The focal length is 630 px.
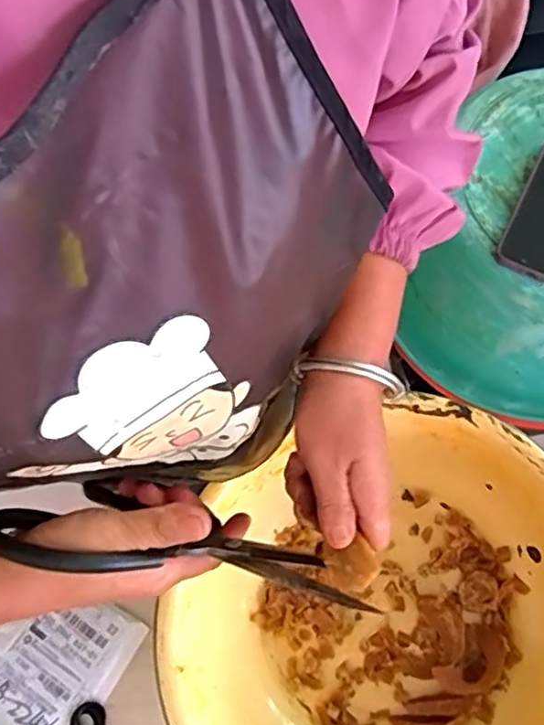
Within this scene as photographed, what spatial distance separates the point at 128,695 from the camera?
573mm

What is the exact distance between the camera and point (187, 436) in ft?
1.090

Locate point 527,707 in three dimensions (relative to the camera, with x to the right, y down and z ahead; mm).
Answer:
(213, 287, 490)

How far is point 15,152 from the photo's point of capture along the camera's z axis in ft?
0.578

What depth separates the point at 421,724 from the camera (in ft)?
1.702

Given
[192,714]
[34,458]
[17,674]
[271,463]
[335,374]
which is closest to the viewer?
[34,458]

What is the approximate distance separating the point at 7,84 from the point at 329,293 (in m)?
0.186

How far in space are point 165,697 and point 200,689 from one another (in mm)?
31

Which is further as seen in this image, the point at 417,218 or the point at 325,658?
the point at 325,658

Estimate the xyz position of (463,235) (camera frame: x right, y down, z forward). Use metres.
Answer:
(0.194, -0.127, 0.618)

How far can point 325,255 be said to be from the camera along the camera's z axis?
30.6cm

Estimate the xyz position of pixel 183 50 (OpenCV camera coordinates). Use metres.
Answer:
(-0.026, -0.096, 0.205)

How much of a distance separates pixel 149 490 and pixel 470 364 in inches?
16.31

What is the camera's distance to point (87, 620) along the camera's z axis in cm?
58.8

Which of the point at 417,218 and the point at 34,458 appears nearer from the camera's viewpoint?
the point at 34,458

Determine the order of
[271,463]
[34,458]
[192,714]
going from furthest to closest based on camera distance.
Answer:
[271,463] → [192,714] → [34,458]

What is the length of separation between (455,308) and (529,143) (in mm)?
190

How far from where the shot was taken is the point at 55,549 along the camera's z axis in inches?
13.27

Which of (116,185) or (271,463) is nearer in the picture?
(116,185)

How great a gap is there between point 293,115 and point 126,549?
231 millimetres

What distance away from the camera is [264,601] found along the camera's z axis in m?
0.576

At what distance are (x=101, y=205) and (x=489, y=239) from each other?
47.7cm

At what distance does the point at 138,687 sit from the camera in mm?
570
